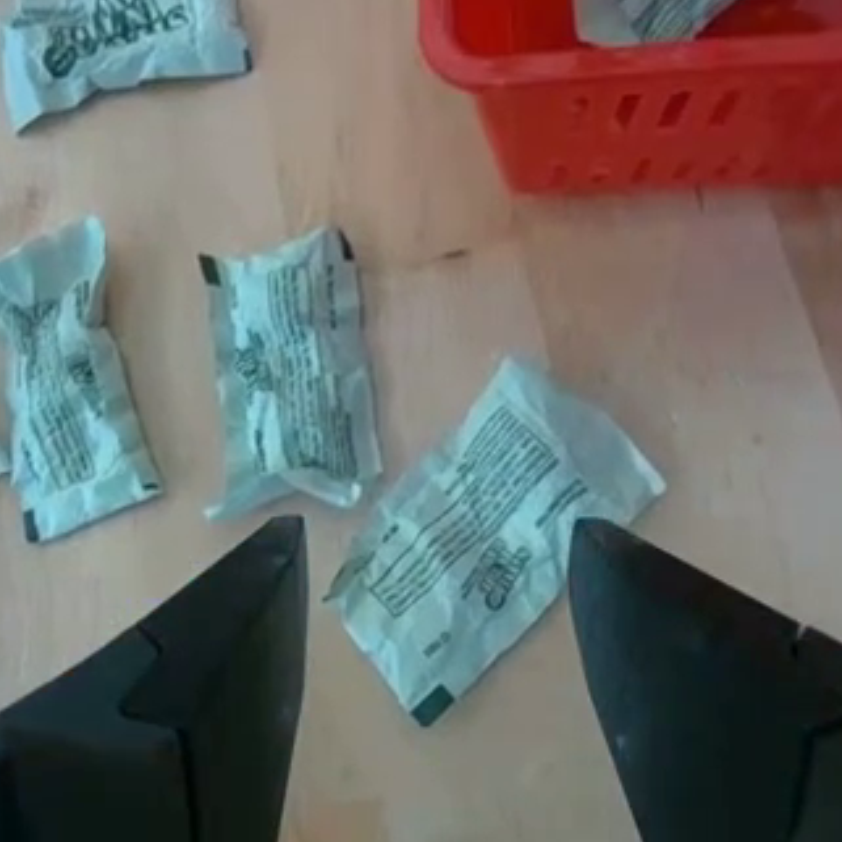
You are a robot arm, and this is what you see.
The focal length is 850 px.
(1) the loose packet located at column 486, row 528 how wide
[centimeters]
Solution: 3.3 cm
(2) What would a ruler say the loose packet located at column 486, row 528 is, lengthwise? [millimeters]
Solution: 59 mm
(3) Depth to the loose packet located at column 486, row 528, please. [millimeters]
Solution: 147 mm
